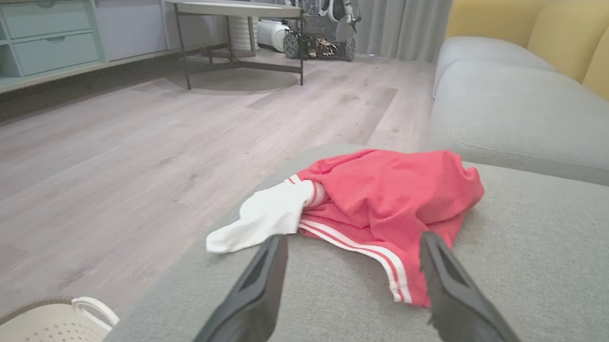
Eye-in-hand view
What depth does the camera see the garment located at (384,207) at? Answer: about 11.5 in
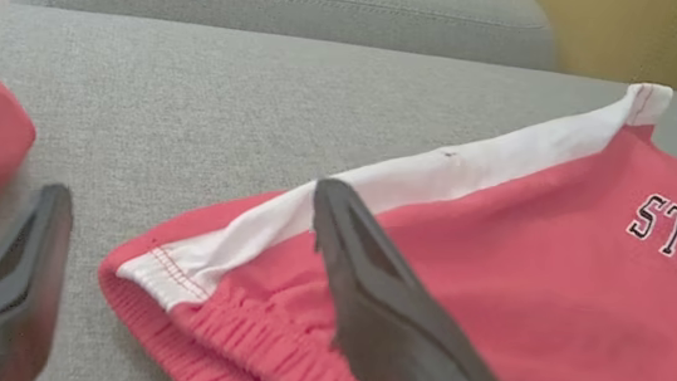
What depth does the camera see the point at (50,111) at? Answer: about 9.7 in
